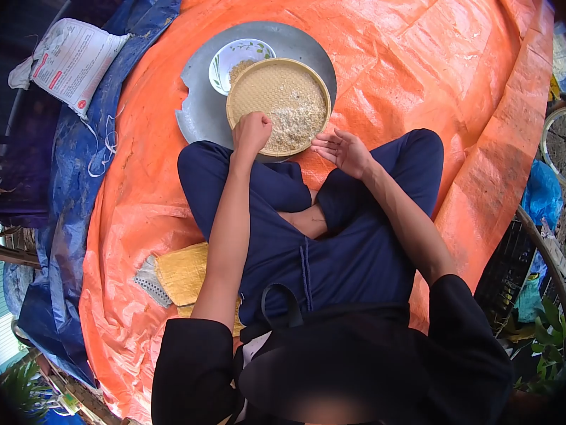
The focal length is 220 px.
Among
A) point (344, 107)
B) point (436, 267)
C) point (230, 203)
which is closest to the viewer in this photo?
point (436, 267)

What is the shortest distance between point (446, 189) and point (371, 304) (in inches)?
20.95

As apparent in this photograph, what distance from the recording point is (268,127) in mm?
466

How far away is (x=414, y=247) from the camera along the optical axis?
13.26 inches

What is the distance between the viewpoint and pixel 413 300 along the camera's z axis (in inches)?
16.81

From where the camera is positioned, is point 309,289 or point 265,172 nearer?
point 309,289

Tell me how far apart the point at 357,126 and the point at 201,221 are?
1.638ft

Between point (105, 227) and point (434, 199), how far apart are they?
111.7 centimetres

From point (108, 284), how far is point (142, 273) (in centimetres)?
28.2

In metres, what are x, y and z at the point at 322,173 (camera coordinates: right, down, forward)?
(0.113, -0.112, 0.611)

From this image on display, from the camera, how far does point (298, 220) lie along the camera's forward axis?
525 mm

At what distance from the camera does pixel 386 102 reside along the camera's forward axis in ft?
1.778

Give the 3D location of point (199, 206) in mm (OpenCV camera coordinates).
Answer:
(-177, -13, 435)

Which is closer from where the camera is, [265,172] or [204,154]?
[204,154]

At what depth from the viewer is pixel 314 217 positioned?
0.517m

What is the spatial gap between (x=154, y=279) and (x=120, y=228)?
0.233 m

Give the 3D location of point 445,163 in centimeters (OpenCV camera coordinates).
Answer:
(55.1, -15.9, 57.0)

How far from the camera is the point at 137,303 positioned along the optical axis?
70.8 centimetres

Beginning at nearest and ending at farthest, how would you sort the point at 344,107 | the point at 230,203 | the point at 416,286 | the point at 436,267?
1. the point at 436,267
2. the point at 230,203
3. the point at 416,286
4. the point at 344,107

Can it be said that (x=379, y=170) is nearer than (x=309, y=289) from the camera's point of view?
No

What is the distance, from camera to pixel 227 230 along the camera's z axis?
38.3cm

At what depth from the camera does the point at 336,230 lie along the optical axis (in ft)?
1.660

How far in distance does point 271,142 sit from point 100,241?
82.5cm
